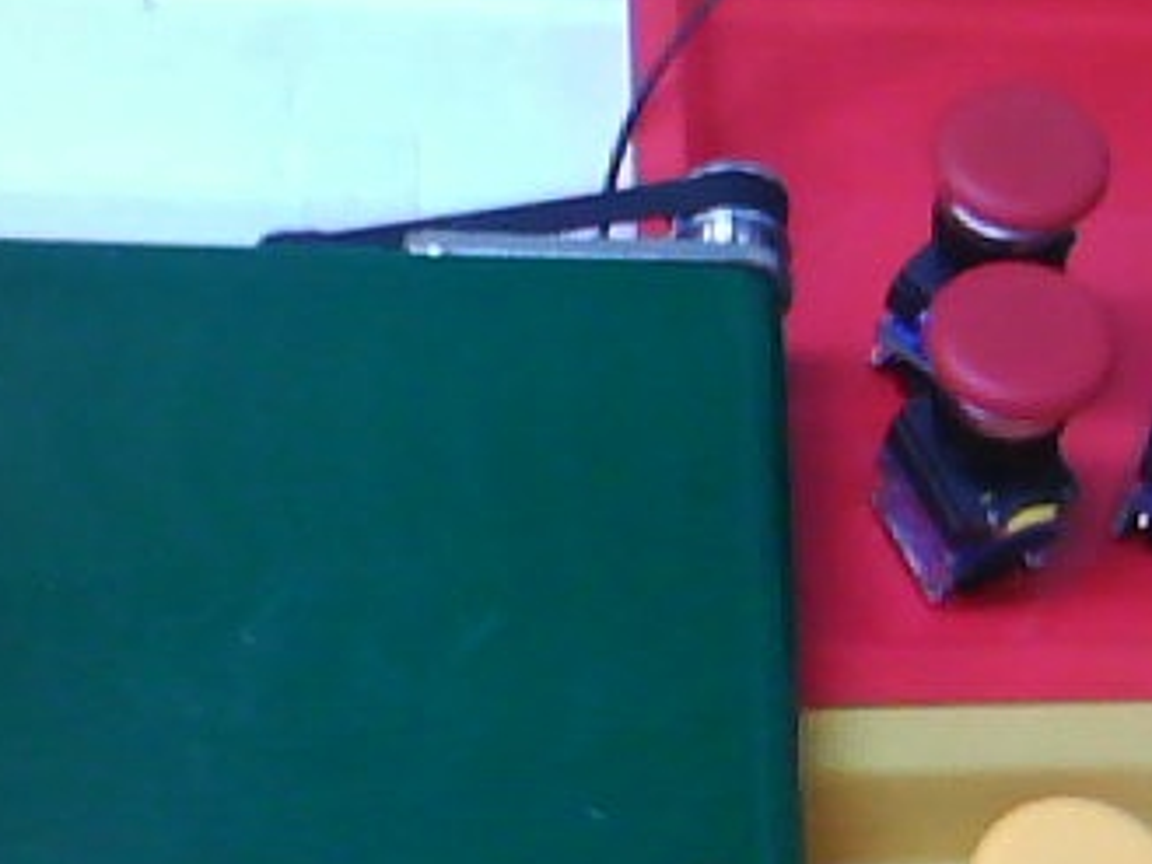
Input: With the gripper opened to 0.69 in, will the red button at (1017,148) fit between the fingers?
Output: no
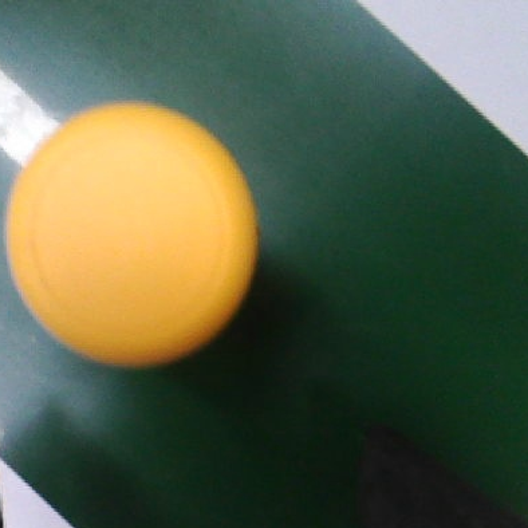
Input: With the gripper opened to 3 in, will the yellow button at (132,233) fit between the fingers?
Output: yes
